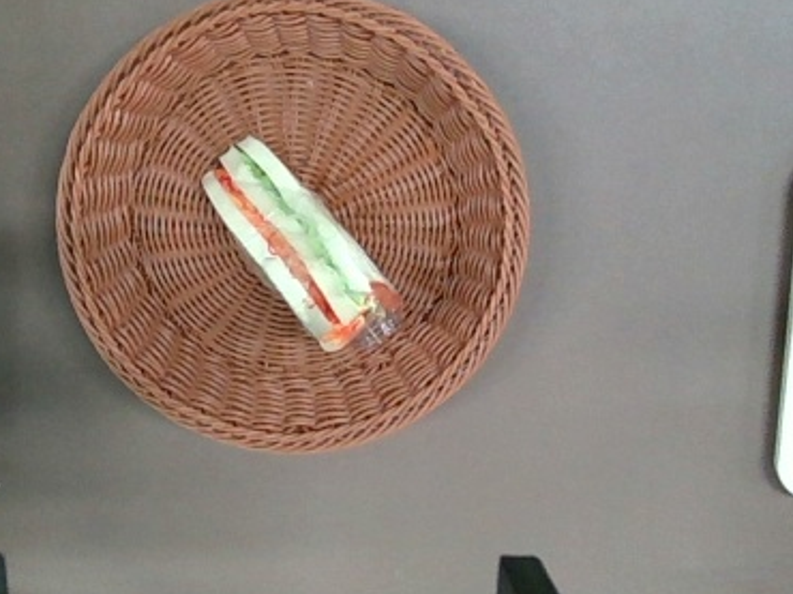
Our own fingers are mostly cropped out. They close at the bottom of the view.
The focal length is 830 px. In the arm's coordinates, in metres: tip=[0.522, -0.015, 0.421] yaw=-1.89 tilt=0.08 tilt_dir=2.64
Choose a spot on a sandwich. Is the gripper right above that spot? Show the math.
Sandwich: pixel (301, 245)
Going straight down, the gripper lands at: (304, 255)
Error right in the image ≈ -0.003 m
Error up in the image ≈ 0.004 m
Image right, in the arm's axes = (cos(yaw), sin(yaw)) = (cos(-1.89), sin(-1.89)) = (-0.314, -0.949)
Image up, in the arm's axes = (-sin(yaw), cos(yaw)) = (0.949, -0.314)
Move = error right × image right + error up × image up = -0.003 × (-0.314, -0.949) + 0.004 × (0.949, -0.314) = (0.005, 0.002) m
Target = tip + move = (0.522, -0.015) + (0.005, 0.002) = (0.527, -0.013) m
Distance to move = √(0.005² + 0.002²) = 0.005 m
Lined up (within 0.02 m)? 0.005 < 0.02, so yes
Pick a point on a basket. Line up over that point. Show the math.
Basket: pixel (146, 101)
Going straight down, the gripper lands at: (304, 255)
Error right in the image ≈ -0.098 m
Error up in the image ≈ 0.087 m
Image right, in the arm's axes = (cos(yaw), sin(yaw)) = (cos(-1.89), sin(-1.89)) = (-0.314, -0.949)
Image up, in the arm's axes = (-sin(yaw), cos(yaw)) = (0.949, -0.314)
Move = error right × image right + error up × image up = -0.098 × (-0.314, -0.949) + 0.087 × (0.949, -0.314) = (0.113, 0.066) m
Target = tip + move = (0.522, -0.015) + (0.113, 0.066) = (0.635, 0.051) m
Distance to move = √(0.113² + 0.066²) = 0.131 m
Already lined up (within 0.02 m)? 0.131 ≥ 0.02, so no
